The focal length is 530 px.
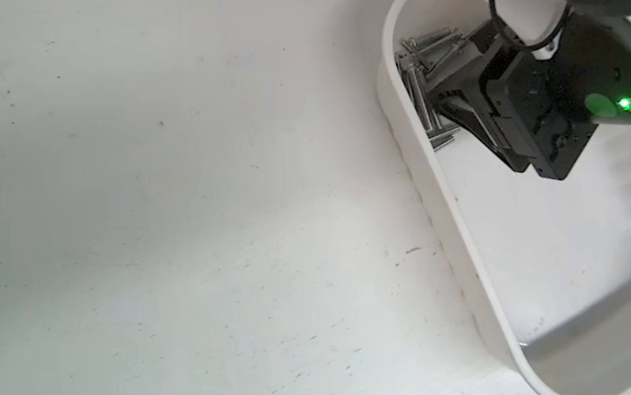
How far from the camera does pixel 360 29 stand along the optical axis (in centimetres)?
35.4

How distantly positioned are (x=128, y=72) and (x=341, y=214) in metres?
0.153

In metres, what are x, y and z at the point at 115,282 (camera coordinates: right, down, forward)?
(-0.108, 0.041, 0.318)

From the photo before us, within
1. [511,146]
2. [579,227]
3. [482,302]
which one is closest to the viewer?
[511,146]

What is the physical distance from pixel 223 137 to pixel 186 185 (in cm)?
3.4

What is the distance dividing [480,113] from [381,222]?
3.81 inches

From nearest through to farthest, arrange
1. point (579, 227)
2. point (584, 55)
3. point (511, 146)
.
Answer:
point (584, 55), point (511, 146), point (579, 227)

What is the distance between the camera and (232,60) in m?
0.342

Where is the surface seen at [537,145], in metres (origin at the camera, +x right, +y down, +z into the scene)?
(0.109, -0.024, 0.248)

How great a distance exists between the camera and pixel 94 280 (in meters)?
0.317

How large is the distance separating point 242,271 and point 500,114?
0.559 feet

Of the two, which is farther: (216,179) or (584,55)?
(216,179)

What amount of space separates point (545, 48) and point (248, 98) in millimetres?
181

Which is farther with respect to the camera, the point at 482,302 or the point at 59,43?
the point at 59,43

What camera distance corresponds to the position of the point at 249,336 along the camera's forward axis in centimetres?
32.1

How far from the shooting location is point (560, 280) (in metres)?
0.344

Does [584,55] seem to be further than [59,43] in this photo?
No

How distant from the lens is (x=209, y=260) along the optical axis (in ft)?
1.064

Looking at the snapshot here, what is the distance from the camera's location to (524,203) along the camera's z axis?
34.8cm

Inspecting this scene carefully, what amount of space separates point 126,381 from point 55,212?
9.5 centimetres

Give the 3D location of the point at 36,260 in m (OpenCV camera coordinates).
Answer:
(-0.148, 0.029, 0.316)

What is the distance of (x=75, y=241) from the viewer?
319 millimetres

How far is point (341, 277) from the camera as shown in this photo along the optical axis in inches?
13.03
